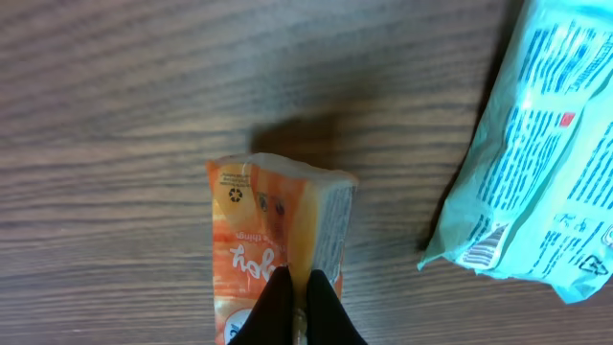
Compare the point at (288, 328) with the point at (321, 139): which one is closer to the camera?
The point at (288, 328)
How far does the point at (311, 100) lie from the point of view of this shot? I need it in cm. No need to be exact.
~14 centimetres
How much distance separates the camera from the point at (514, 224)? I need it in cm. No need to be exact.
~13 centimetres
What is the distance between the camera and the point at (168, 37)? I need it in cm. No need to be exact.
~14 centimetres
